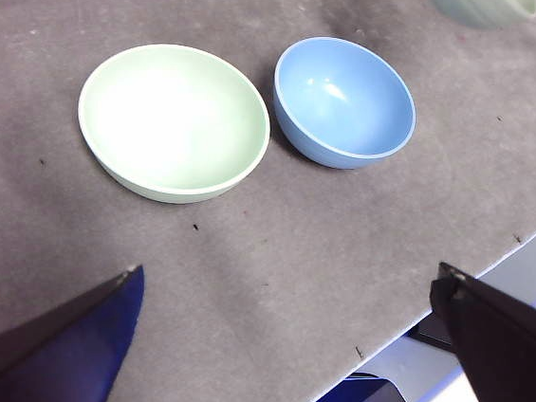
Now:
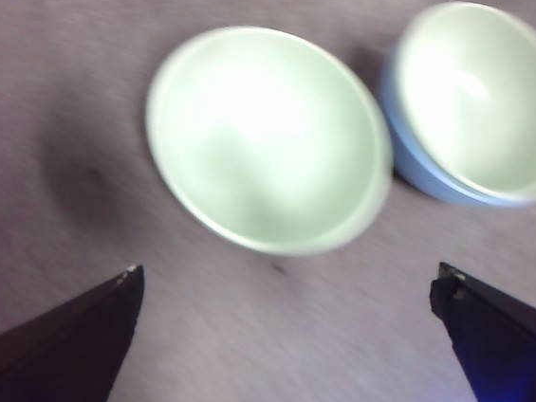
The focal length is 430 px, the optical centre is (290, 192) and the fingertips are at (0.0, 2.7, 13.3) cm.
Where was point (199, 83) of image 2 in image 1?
[122, 87]
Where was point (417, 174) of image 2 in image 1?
[303, 146]
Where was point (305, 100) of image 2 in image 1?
[213, 98]
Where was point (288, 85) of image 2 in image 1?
[198, 87]
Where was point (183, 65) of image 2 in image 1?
[105, 71]
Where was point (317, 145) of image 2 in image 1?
[223, 130]
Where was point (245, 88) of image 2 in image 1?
[163, 92]
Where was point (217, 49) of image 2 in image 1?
[135, 59]
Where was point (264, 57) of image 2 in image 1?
[175, 66]
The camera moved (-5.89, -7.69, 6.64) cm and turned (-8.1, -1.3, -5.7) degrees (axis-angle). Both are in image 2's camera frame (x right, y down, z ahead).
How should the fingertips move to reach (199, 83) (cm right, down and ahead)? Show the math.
Match in image 1: (122, 87)
Lens distortion: small
With the camera's turn undone = (122, 87) rotated by (8.1, 1.3, 5.7) degrees = (140, 4)
Parallax in y = 4 - 83 = -79 px
Pixels from centre = 4 - 192 = -188 px
Depth = (focal length * move down - pixels from centre * move ahead) / parallax = (430 * (-7.69) - (-188) * 6.64) / (-79) = (-3306.7 - (-1248.32)) / (-79) = -2058.38 / (-79) = 26.1 cm
Right of the camera = (x - centre x) * depth / focal length = (199 - 290) * 26.1 / 430 = -5.5 cm
Down from the camera = (y - centre y) * depth / focal length = (83 - 192) * 26.1 / 430 = -6.6 cm
Offset = (right, down, depth) - fingertips = (-5.5, -6.6, 26.1) - (0.0, 2.7, 13.3) = (-5.5, -9.3, 12.8) cm
Between the fingers? no
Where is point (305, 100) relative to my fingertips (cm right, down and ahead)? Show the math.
Match in image 1: (213, 98)
Lens distortion: small
With the camera's turn undone = (213, 98) rotated by (8.1, 1.3, 5.7) degrees = (233, 25)
Parallax in y = 25 - 100 = -75 px
Pixels from centre = 25 - 192 = -167 px
Depth = (focal length * move down - pixels from centre * move ahead) / parallax = (430 * (-7.69) - (-167) * 6.64) / (-75) = (-3306.7 - (-1108.88)) / (-75) = -2197.82 / (-75) = 29.3 cm
Right of the camera = (x - centre x) * depth / focal length = (305 - 290) * 29.3 / 430 = 1.0 cm
Down from the camera = (y - centre y) * depth / focal length = (100 - 192) * 29.3 / 430 = -6.3 cm
Offset = (right, down, depth) - fingertips = (1.0, -6.3, 29.3) - (0.0, 2.7, 13.3) = (1.0, -9.0, 16.0) cm
Between the fingers? no
